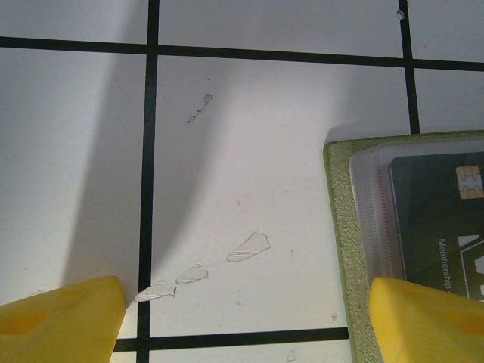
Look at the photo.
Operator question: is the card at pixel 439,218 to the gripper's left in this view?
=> No
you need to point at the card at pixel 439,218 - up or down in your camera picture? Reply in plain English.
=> To be aimed dead at the card at pixel 439,218, I should move in my camera view up.
